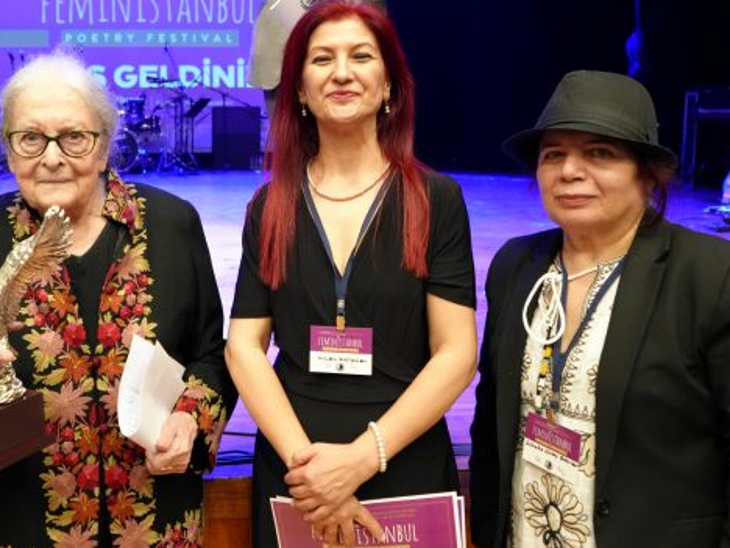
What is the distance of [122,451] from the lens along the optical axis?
144cm

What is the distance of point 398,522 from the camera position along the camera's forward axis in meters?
1.50

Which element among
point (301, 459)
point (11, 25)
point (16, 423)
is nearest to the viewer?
point (16, 423)

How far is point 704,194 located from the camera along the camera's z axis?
7652 mm

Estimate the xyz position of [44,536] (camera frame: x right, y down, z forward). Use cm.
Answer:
(-53, 43, 141)

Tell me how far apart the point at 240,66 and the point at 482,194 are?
271 cm

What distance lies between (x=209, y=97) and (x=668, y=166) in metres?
7.30

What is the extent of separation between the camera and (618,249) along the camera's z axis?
145 centimetres

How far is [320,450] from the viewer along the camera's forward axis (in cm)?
144

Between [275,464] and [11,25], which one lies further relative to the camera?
[11,25]

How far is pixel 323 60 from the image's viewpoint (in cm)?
144

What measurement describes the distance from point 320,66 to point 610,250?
1.79 feet

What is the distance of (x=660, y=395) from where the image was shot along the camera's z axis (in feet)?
4.53

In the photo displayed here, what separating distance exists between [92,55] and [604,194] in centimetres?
729

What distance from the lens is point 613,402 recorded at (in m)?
1.38

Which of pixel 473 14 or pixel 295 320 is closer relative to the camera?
pixel 295 320

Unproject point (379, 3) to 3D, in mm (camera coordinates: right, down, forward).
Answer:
(34, -674, 2160)

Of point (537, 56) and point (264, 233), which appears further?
point (537, 56)

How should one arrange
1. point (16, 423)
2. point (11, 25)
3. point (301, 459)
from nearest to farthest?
1. point (16, 423)
2. point (301, 459)
3. point (11, 25)

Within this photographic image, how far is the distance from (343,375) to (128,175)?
6567 millimetres

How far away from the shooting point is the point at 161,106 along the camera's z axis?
8123mm

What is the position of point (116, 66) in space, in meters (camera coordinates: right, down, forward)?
(-2.34, -1.95, 7.84)

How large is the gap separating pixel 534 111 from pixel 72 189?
7.53 m
